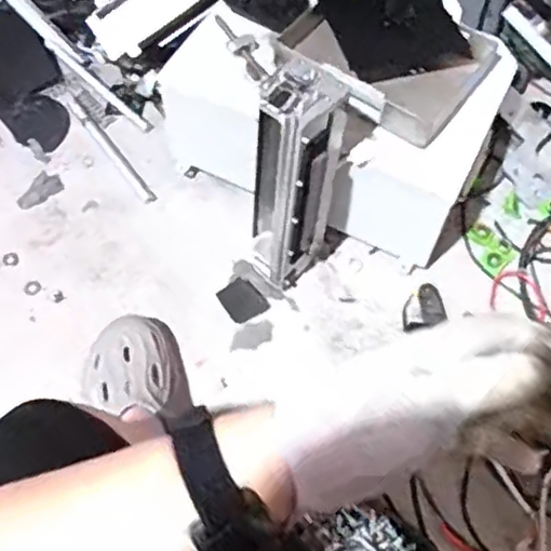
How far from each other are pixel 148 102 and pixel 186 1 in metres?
0.174

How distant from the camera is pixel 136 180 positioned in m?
1.122

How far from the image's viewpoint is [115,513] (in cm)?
34.9

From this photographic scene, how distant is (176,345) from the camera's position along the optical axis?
100.8 centimetres

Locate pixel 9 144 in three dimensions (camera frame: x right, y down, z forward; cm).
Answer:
(-44.2, -21.8, 117.0)

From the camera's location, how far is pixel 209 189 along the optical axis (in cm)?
109.5

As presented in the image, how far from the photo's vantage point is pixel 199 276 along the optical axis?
1.043 meters

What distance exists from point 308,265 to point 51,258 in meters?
0.376

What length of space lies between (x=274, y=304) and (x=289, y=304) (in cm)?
2.1

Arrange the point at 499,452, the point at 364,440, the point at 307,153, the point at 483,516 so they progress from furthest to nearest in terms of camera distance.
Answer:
the point at 483,516, the point at 307,153, the point at 499,452, the point at 364,440

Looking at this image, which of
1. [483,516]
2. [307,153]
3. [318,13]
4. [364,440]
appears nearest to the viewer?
[364,440]

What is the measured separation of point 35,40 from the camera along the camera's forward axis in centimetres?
124.1

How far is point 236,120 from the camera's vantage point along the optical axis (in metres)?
1.009

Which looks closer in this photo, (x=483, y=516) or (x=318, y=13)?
(x=483, y=516)

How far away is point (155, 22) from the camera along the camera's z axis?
3.600 feet

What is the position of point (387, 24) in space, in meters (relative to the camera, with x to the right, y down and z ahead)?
(0.151, -0.340, 0.952)

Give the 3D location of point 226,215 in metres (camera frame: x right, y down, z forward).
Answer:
(-0.073, -0.090, 1.069)

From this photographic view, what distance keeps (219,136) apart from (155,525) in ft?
2.504

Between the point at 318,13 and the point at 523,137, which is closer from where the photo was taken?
the point at 318,13

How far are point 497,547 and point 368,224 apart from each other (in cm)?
41.8

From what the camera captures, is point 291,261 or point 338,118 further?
point 291,261

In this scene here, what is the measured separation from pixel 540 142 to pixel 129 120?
0.662 metres

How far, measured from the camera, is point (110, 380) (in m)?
0.904
